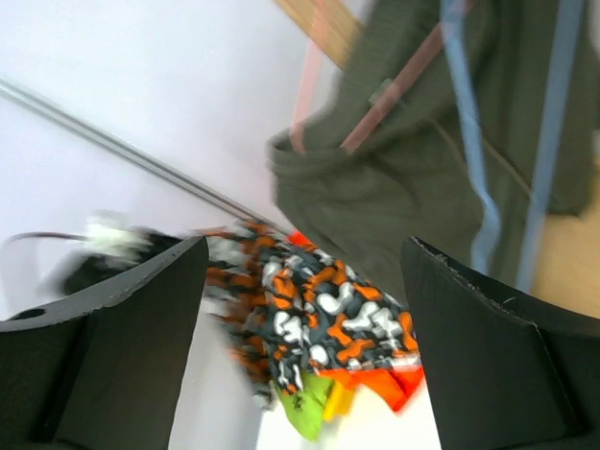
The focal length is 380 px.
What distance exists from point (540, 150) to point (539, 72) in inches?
3.76

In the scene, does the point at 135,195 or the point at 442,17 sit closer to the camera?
the point at 442,17

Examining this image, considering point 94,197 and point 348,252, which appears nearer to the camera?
point 348,252

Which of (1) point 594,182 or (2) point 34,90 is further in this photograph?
(2) point 34,90

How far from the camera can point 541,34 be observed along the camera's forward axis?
1.188 feet

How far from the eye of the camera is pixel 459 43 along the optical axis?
35.9cm

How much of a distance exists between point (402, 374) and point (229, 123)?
1.896 ft

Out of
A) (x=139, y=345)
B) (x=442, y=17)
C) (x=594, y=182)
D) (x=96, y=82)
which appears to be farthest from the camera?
(x=96, y=82)

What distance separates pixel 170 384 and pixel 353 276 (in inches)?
22.47

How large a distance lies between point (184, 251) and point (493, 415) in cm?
9.3

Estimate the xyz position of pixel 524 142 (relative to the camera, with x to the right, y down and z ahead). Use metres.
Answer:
(0.260, -0.097, 0.434)

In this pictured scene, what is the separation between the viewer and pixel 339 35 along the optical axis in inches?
15.89

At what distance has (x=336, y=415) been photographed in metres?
0.737

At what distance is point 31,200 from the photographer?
2.473 feet

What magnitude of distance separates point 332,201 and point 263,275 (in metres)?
0.401

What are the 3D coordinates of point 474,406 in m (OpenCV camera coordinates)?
(0.043, 0.045, 0.093)

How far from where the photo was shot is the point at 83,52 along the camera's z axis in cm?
68.4

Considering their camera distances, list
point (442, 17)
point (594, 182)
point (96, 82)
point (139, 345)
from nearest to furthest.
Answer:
point (139, 345), point (442, 17), point (594, 182), point (96, 82)

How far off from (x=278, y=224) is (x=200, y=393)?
469mm

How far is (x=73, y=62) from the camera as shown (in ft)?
2.332

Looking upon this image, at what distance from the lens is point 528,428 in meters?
0.071

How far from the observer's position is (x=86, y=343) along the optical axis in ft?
0.235

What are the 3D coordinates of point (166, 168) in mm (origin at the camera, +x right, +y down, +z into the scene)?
(-339, -146, 938)
